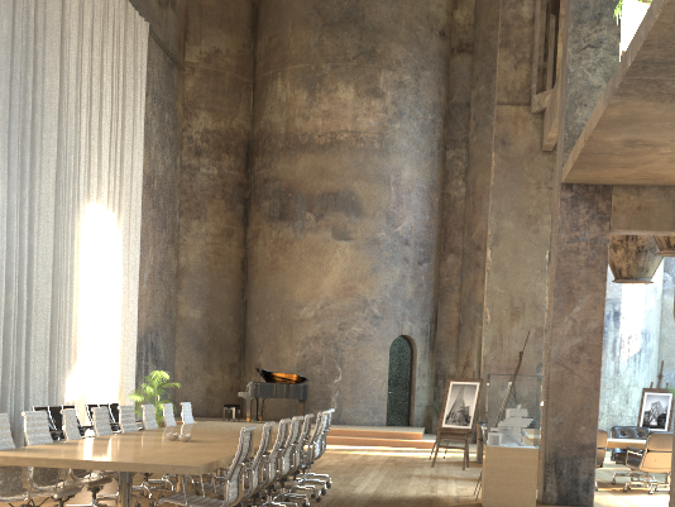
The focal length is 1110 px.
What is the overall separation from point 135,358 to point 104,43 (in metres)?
6.43

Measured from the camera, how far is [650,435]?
15.1 meters

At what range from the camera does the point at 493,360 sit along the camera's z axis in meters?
20.3

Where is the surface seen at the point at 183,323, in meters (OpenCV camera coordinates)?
(-3.83, 1.73, 27.83)

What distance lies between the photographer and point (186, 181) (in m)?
28.2

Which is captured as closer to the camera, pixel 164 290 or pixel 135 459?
pixel 135 459

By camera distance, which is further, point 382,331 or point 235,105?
point 235,105

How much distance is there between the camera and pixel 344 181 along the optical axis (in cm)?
2753

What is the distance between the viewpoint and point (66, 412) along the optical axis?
9730 mm

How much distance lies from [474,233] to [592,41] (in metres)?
14.8

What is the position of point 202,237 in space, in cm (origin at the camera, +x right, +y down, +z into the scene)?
(-336, -38, 2827)

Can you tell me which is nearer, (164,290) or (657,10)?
(657,10)

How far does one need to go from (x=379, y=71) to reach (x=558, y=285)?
15.3m

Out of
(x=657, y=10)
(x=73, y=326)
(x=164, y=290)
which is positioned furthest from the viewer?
(x=164, y=290)

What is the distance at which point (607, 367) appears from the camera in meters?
26.6

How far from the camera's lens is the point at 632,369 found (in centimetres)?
2694

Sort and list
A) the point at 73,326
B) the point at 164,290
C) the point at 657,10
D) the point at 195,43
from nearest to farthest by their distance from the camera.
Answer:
the point at 657,10, the point at 73,326, the point at 164,290, the point at 195,43

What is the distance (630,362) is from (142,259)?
11839mm

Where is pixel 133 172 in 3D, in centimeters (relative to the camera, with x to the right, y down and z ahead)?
(-415, -160, 2325)

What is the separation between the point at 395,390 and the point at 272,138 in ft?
22.7

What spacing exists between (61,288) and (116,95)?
4828mm

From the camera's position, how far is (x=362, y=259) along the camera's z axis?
1076 inches

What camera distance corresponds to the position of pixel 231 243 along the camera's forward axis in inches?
1137
